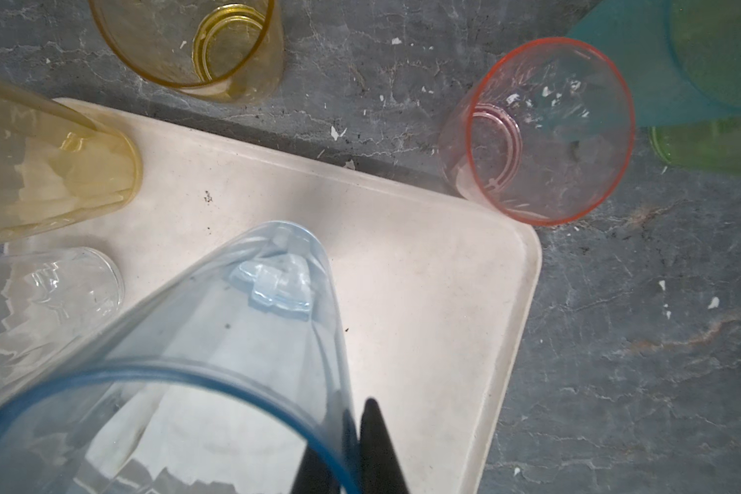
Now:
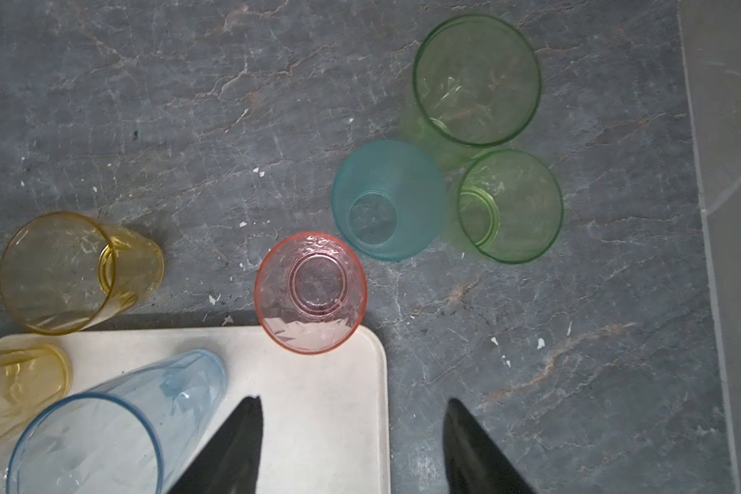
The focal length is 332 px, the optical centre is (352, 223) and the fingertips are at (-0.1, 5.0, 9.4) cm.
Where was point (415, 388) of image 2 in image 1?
[553, 311]
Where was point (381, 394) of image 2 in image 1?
[517, 307]
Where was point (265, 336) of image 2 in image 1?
[393, 198]
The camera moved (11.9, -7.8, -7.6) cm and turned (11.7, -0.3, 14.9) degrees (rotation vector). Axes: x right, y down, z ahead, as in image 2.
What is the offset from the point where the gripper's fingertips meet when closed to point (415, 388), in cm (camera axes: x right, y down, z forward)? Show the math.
In image 1: (553, 311)
Lens distortion: small
Without the rotation = (553, 311) rotated by (-11.7, 0.3, -14.9) degrees = (594, 328)
Disparity in x = 594 − 415 = 179 px
Pixels from centre = 594 − 352 = 242 px
Depth = (focal length × move right − pixels from centre × move ahead) / disparity = (332 × 11.9 − 242 × (-7.6)) / 179 = (3950.8 − (-1839.2)) / 179 = 5790 / 179 = 32.3 cm
Right of the camera ≈ 6.2 cm
Down from the camera ≈ 15.0 cm
From the fingertips = (right, down, depth) − fingertips = (6.2, 15.0, 32.3) − (-0.1, 5.0, 9.4) = (6.3, 10.0, 22.9) cm
Would closing now pinch that exact spot? no
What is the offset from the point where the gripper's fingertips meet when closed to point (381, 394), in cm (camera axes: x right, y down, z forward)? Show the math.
In image 1: (517, 307)
Lens distortion: small
Without the rotation = (517, 307) rotated by (-11.7, 0.3, -14.9) degrees = (556, 333)
Disparity in x = 556 − 381 = 175 px
Pixels from centre = 556 − 352 = 204 px
Depth = (focal length × move right − pixels from centre × move ahead) / disparity = (332 × 11.9 − 204 × (-7.6)) / 175 = (3950.8 − (-1550.4)) / 175 = 5501.2 / 175 = 31.4 cm
Right of the camera ≈ 2.7 cm
Down from the camera ≈ 15.2 cm
From the fingertips = (right, down, depth) − fingertips = (2.7, 15.2, 31.4) − (-0.1, 5.0, 9.4) = (2.8, 10.2, 22.0) cm
Would closing now pinch that exact spot? no
